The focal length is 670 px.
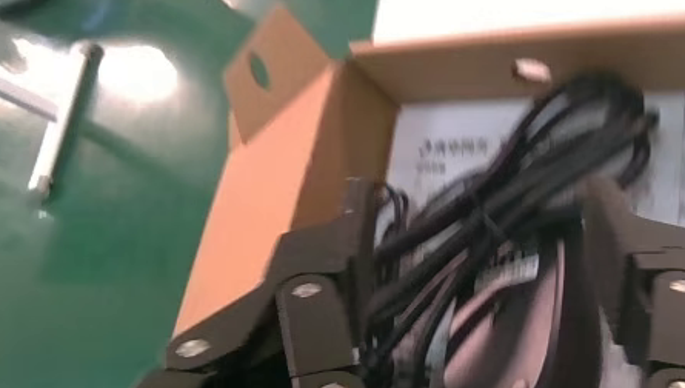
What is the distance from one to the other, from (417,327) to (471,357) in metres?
0.04

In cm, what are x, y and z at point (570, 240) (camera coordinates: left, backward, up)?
(-8.8, -24.9, -1.8)

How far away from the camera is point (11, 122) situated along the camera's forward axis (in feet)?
7.20

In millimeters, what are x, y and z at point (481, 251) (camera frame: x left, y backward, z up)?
(-57, -268, -23)

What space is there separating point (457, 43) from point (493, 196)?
7.1cm

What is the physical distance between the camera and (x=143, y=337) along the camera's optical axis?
156.9 cm

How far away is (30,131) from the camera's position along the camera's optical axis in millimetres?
2125

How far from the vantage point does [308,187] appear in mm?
320

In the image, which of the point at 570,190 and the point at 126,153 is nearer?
the point at 570,190

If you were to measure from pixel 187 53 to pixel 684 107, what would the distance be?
5.709 ft

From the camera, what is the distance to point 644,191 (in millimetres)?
260

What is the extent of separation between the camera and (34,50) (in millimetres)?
2278

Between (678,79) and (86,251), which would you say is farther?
(86,251)

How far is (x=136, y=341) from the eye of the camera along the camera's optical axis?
1579mm

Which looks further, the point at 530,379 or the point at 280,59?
the point at 280,59

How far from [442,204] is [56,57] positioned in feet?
7.10

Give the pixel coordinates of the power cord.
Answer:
(524,168)

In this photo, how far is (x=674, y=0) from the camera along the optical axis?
0.28 m
